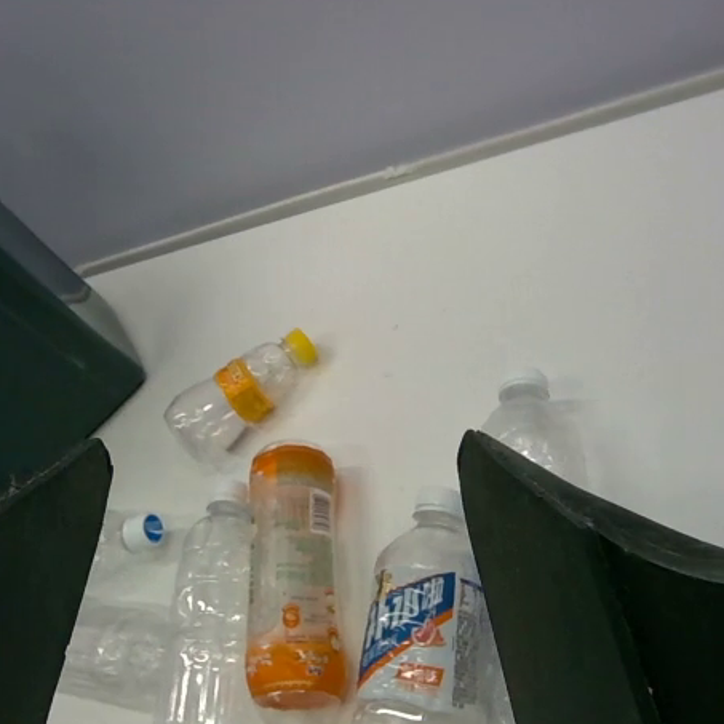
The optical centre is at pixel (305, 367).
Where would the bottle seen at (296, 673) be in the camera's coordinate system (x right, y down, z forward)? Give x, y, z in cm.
-0.5, 18.0, 36.9
